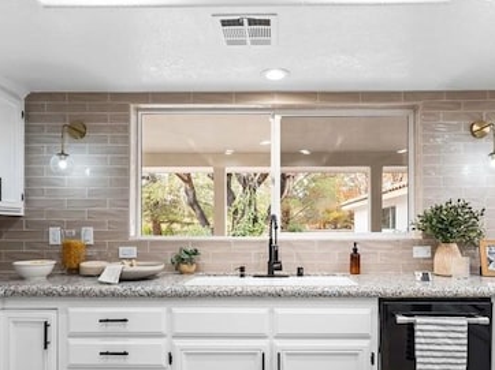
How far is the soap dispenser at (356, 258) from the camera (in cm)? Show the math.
Opposite edges: (355, 241), (355, 275)
Real size ≈ 21.8 cm
Apparent size = 275 - 241 = 34 px
Focal length ≈ 470 px
Depth = focal length · real size / apparent size = 470 · 21.8 / 34 = 301.4 cm
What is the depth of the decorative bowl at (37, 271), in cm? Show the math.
Opposite edges: (12, 264), (56, 262)
Real size ≈ 25.5 cm
Apparent size = √((56 - 12)² + (264 - 262)²) = 44 px
Depth = focal length · real size / apparent size = 470 · 25.5 / 44 = 272.4 cm
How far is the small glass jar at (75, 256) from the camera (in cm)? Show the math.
Opposite edges: (73, 238), (73, 273)
Real size ≈ 22.8 cm
Apparent size = 273 - 238 = 35 px
Depth = focal length · real size / apparent size = 470 · 22.8 / 35 = 306.2 cm
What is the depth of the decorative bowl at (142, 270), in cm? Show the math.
Opposite edges: (121, 270), (163, 270)
Real size ≈ 24.1 cm
Apparent size = 163 - 121 = 42 px
Depth = focal length · real size / apparent size = 470 · 24.1 / 42 = 269.7 cm
